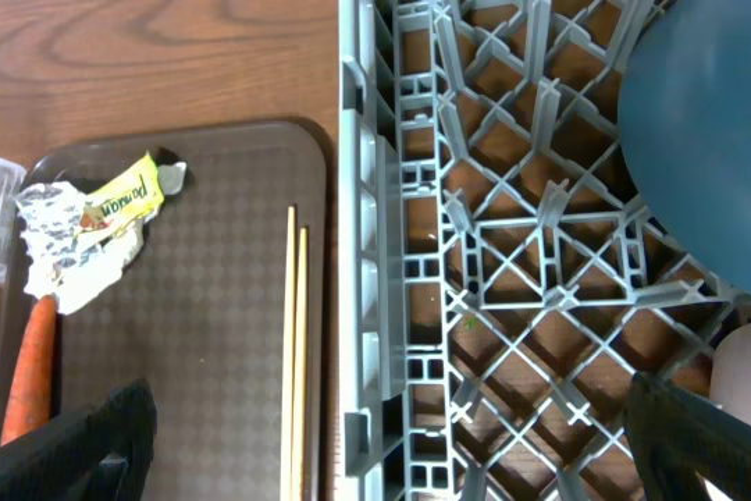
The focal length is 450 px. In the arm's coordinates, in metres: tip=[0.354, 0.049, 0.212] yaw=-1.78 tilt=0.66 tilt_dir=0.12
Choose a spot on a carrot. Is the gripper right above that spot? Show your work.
Carrot: at (27, 416)
Going straight down, the gripper lands at: (475, 361)
Offset right in the picture ≈ -0.353 m
Offset up in the picture ≈ -0.051 m
Picture right, in the arm's axes = (cos(yaw), sin(yaw)) = (cos(-1.78), sin(-1.78)) = (-0.208, -0.978)
Picture up, in the arm's axes = (-sin(yaw), cos(yaw)) = (0.978, -0.208)
Move = offset right × picture right + offset up × picture up = -0.353 × (-0.208, -0.978) + (-0.051) × (0.978, -0.208) = (0.024, 0.356) m
Goal = tip + move = (0.354, 0.049) + (0.024, 0.356) = (0.378, 0.405) m
Length of the move = √(0.024² + 0.356²) = 0.357 m
Lined up (within 0.02 m)? 0.357 ≥ 0.02, so no
